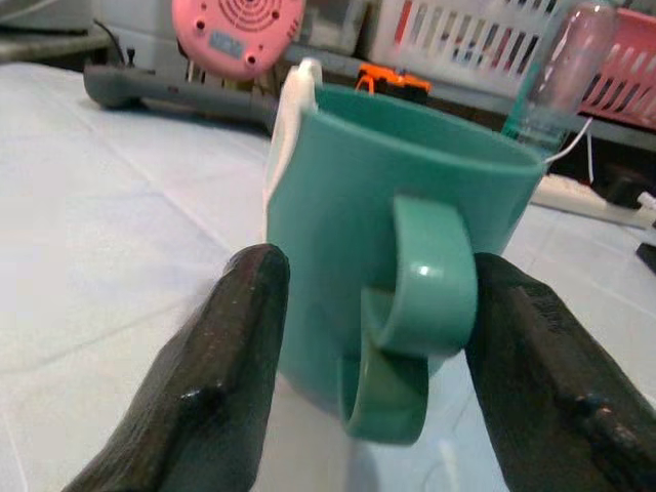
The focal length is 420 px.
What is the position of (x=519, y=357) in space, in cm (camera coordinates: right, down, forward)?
(3.0, 1.9, 6.6)

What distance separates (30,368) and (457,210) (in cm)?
13.6

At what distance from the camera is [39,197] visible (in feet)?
0.733

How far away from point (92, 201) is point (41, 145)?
0.305 ft

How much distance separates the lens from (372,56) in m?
0.526

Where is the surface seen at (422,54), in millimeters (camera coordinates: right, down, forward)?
(119, -230, 519)

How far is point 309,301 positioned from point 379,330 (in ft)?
0.121

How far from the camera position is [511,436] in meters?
0.068

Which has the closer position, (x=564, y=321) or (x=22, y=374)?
(x=564, y=321)

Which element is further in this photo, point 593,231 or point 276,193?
point 593,231

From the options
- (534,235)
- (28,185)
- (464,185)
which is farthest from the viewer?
(534,235)

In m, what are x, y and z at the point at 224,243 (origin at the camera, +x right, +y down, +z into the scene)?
(-0.055, 0.002, 0.225)

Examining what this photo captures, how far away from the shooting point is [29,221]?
0.201 meters

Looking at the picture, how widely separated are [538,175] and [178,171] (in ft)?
0.821

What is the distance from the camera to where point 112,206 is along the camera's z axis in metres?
0.232

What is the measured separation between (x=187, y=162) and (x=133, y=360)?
206 millimetres

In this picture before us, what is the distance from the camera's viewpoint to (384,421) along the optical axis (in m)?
0.084

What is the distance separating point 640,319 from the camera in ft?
0.879

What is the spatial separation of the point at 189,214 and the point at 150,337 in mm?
105

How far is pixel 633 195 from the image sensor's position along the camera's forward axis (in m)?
0.447

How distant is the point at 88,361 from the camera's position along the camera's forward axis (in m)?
0.138

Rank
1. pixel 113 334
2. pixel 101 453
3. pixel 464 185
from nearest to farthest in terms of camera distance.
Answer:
pixel 101 453 < pixel 464 185 < pixel 113 334

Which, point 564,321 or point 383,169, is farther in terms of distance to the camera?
point 383,169
